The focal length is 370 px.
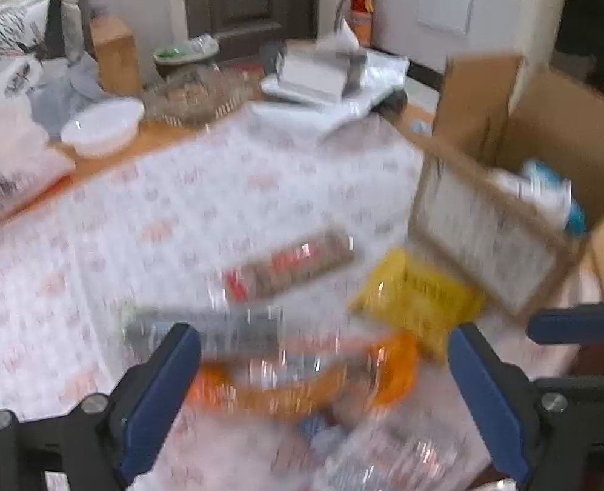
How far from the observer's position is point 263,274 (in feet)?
1.059

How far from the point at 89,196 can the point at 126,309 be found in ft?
0.668

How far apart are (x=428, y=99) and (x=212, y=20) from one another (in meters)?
1.265

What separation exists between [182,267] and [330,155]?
0.784 feet

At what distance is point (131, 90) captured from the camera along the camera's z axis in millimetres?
944

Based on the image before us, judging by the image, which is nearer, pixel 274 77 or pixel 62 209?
pixel 62 209

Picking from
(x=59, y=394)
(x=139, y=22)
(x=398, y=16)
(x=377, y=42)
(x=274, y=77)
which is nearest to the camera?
(x=59, y=394)

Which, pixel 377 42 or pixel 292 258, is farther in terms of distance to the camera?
pixel 377 42

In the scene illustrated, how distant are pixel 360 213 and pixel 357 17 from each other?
6.150 ft

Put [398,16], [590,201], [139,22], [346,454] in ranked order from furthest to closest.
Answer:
1. [398,16]
2. [139,22]
3. [590,201]
4. [346,454]

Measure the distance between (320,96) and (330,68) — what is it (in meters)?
0.043

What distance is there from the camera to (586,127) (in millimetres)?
275

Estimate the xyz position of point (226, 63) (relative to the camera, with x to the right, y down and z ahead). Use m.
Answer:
(-0.465, -1.074, 1.991)

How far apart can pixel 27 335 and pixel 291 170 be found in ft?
1.152

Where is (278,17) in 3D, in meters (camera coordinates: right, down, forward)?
(-0.161, -1.390, 1.972)

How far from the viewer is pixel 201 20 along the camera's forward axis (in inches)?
67.87

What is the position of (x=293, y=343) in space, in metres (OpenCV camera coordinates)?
(-0.007, 0.077, 0.285)

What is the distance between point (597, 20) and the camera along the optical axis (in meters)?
1.568

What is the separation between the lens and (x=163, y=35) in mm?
1491

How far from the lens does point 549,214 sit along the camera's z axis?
0.246 m

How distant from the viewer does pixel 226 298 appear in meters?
0.316

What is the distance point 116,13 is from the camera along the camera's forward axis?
1276 mm

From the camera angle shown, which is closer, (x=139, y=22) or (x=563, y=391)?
(x=563, y=391)
